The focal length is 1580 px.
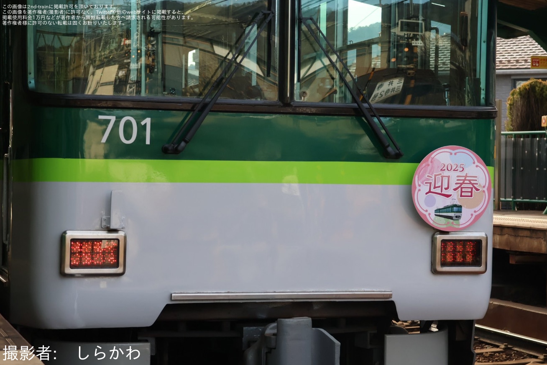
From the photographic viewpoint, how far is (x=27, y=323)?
735 cm

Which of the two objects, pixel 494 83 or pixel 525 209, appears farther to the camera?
pixel 525 209

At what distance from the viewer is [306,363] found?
7.32 m

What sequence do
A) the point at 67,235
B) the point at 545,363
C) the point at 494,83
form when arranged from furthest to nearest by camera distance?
the point at 545,363
the point at 494,83
the point at 67,235

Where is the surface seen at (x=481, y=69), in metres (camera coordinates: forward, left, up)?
(8.08, -1.06, 0.58)

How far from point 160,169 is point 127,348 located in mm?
841

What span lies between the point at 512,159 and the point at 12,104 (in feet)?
51.3

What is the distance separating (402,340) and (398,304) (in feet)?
1.01

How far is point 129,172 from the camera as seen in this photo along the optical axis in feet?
23.4

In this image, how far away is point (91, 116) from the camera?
7.05m

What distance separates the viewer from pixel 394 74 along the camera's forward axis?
25.9 feet

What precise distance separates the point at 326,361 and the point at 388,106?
1313mm

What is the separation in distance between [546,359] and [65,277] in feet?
20.9

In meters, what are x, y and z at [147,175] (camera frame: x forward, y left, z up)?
(7.16, 0.57, 0.03)

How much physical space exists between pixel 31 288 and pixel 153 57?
120cm

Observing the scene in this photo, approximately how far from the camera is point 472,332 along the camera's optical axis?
27.9ft

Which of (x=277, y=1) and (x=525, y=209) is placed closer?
(x=277, y=1)

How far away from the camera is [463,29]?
8102mm

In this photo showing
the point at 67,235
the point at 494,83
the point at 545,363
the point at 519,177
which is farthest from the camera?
the point at 519,177

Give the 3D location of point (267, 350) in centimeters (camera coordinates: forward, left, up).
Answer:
(742, 3, -79)

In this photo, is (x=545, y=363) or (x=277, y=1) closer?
(x=277, y=1)

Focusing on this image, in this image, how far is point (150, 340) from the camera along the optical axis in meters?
7.63

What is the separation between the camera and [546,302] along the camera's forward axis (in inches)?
611
